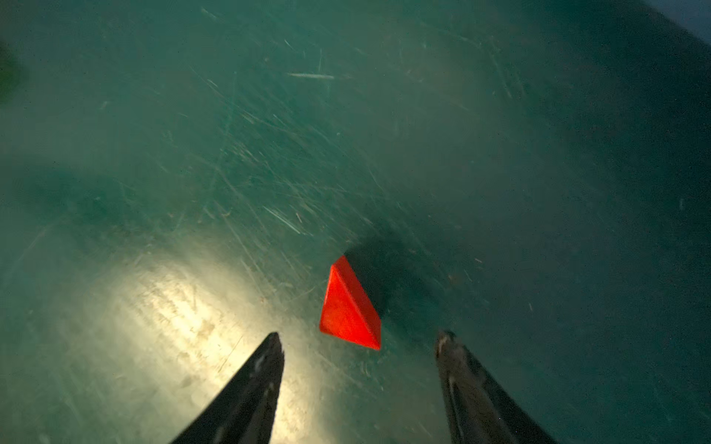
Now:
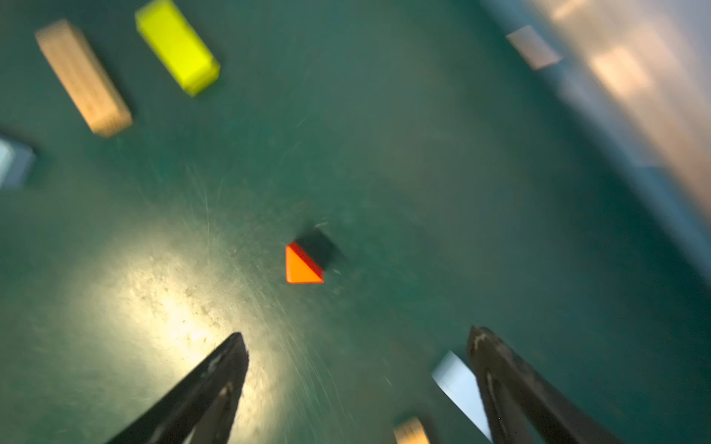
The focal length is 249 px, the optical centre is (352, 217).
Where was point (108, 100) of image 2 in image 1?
out of view
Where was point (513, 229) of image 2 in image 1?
[482, 205]
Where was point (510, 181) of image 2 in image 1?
[466, 118]
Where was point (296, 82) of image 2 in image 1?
[101, 43]
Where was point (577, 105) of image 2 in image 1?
out of view
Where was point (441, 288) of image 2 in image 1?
hidden
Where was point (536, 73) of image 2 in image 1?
out of view
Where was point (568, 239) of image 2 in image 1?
[608, 208]
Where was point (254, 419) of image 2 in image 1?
out of view
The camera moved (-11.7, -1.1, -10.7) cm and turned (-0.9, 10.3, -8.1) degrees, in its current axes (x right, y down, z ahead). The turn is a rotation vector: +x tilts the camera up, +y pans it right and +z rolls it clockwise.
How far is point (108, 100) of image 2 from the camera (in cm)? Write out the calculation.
Match in image 1: out of view, so can't triangulate
Depth ≈ 20.1 cm
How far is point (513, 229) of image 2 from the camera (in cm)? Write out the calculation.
Match in image 1: (482, 205)
Lens distortion: small
Corrected for the turn = (482, 205) rotated by (0.9, -10.3, 8.1) degrees = (430, 216)
Disparity in x = 430 - 513 = -83 px
Pixels from centre = 430 - 352 = 78 px
Depth = (focal length × move right - pixels from centre × move ahead) / disparity = (249 × (-11.7) - 78 × (-10.7)) / (-83) = (-2913.3 - (-834.6)) / (-83) = -2078.7 / (-83) = 25.0 cm
